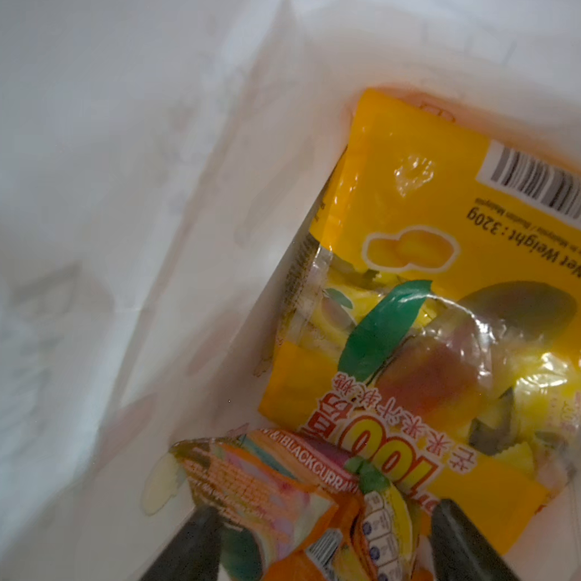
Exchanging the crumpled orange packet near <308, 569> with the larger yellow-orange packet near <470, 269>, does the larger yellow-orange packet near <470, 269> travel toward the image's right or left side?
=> left
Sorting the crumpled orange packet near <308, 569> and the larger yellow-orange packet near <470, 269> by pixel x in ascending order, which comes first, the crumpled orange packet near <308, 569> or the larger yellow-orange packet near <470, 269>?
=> the crumpled orange packet
